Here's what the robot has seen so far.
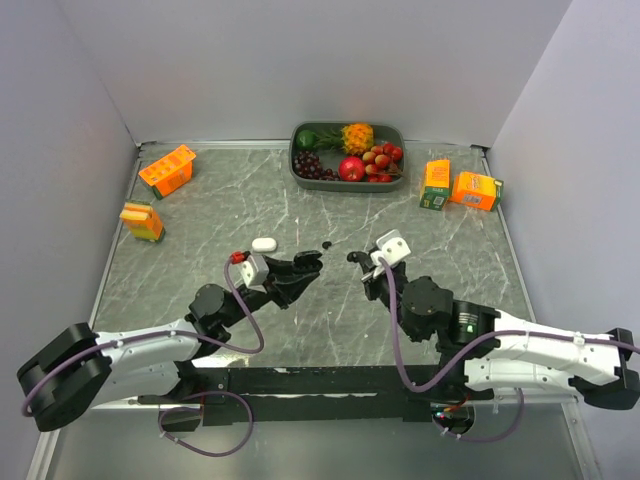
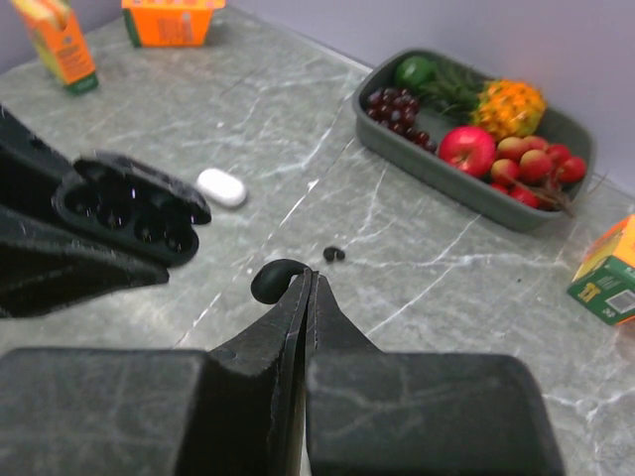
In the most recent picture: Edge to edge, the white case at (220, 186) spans 43 mm.
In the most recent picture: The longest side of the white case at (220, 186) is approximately 69 mm.
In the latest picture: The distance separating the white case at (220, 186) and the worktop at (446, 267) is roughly 311 mm.
